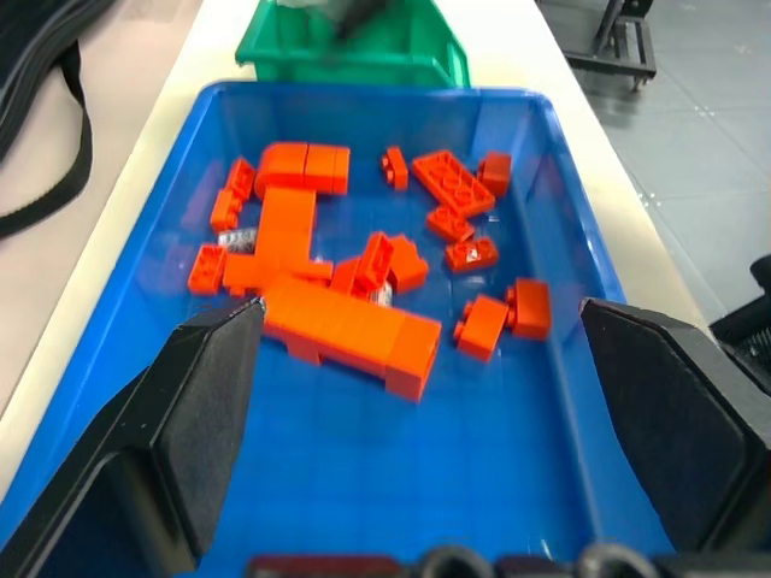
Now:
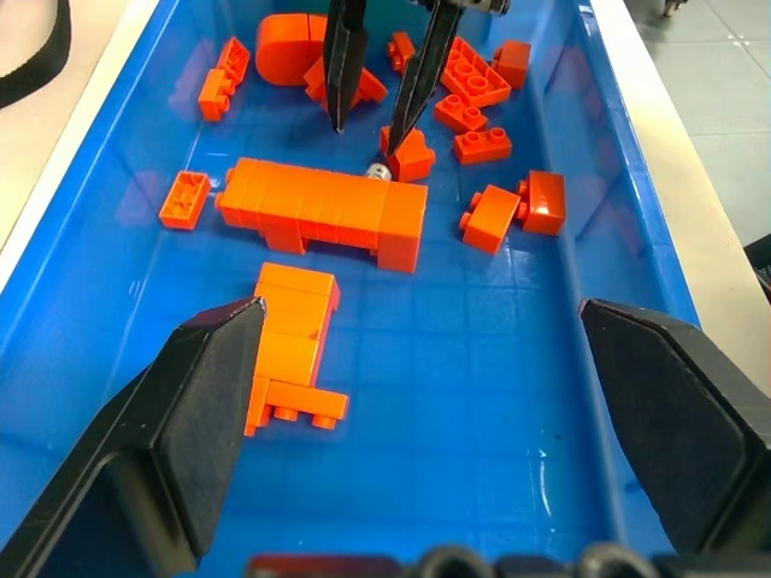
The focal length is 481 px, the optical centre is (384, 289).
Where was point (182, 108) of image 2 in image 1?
[194, 228]
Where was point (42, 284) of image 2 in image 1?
[73, 421]
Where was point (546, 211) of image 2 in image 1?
[533, 318]
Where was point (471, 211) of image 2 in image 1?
[464, 320]
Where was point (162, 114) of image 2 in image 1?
[178, 240]
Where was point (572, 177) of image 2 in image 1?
[555, 286]
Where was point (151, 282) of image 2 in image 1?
hidden
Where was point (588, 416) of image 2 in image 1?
[584, 522]
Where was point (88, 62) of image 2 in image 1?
[108, 182]
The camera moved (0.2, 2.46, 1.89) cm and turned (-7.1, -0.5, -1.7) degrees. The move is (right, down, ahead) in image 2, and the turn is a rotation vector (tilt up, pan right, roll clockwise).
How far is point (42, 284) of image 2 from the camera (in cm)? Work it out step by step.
Match in image 1: (73, 421)
Lens distortion: small
With the camera's turn undone = (73, 421) rotated by (7.1, 0.5, 1.7) degrees = (84, 349)
Parallax in y = 349 - 284 = 65 px
Pixels from centre = 349 - 289 = 60 px
Depth = (focal length * move down - pixels from centre * move ahead) / parallax = (481 * 2.46 - 60 * 1.89) / 65 = (1183.26 - 113.4) / 65 = 1069.86 / 65 = 16.5 cm
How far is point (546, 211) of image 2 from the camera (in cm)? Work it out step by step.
Match in image 1: (533, 318)
Lens distortion: small
With the camera's turn undone = (533, 318) rotated by (7.1, 0.5, 1.7) degrees = (538, 263)
Parallax in y = 263 - 211 = 52 px
Pixels from centre = 263 - 289 = -26 px
Depth = (focal length * move down - pixels from centre * move ahead) / parallax = (481 * 2.46 - (-26) * 1.89) / 52 = (1183.26 - (-49.14)) / 52 = 1232.4 / 52 = 23.7 cm
